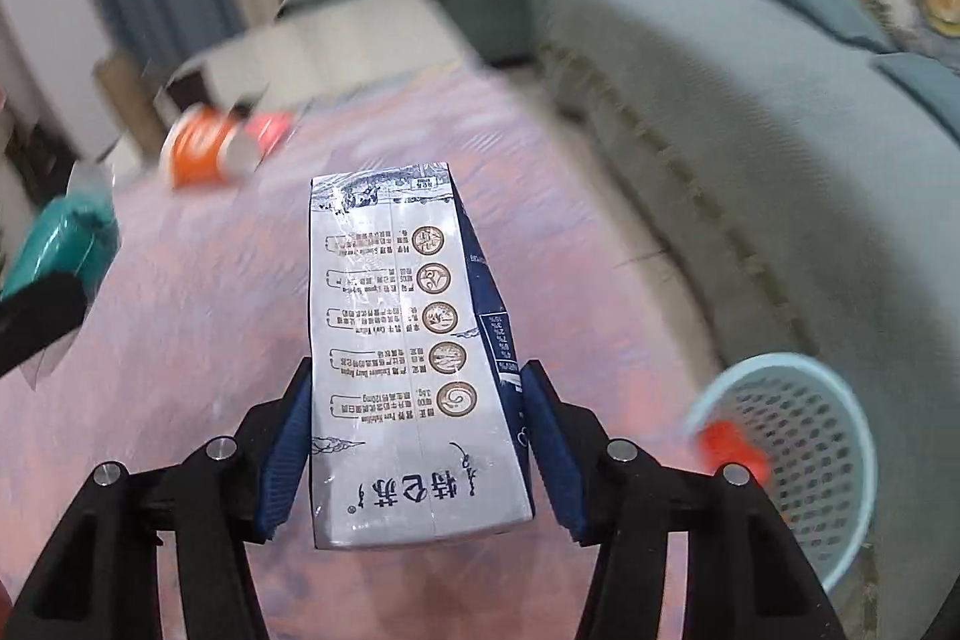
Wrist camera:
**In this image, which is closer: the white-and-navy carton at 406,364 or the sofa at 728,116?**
white-and-navy carton

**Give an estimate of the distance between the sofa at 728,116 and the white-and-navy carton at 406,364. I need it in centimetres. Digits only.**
54.6

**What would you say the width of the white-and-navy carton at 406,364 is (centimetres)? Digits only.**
5.6

